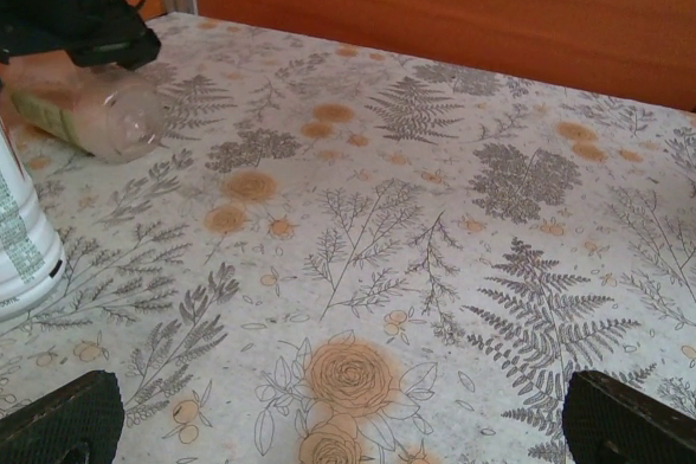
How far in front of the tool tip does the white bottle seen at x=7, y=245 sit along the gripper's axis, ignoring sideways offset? About 4.6 inches.
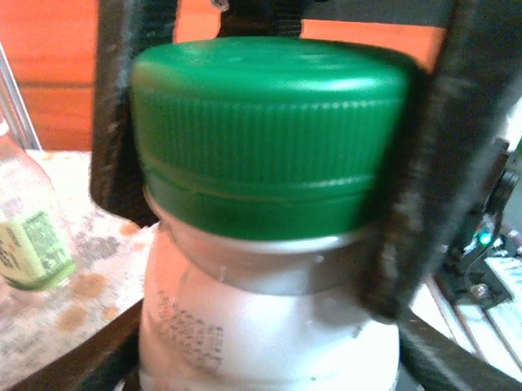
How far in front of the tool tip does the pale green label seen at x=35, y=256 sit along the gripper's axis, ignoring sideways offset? About 6.4 inches.
